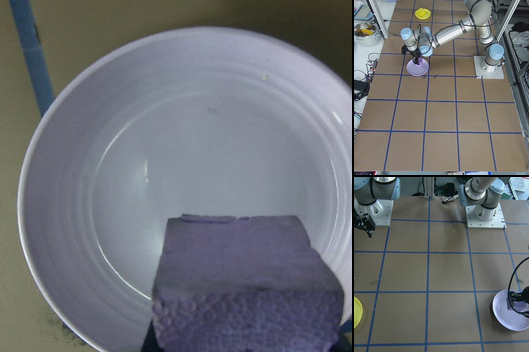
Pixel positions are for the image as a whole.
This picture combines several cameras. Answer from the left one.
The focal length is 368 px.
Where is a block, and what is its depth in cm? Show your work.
Position in the image: (248, 295)
Edges: (152, 298), (343, 298)
Span in pixels = 343 - 152 = 191 px
Physical span ~ 5.9 cm
Depth = focal length * physical span / span in pixels = 368 * 5.9 / 191 = 11.4 cm
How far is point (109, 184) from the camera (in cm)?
20.9
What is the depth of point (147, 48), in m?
0.174
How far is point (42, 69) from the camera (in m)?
0.193
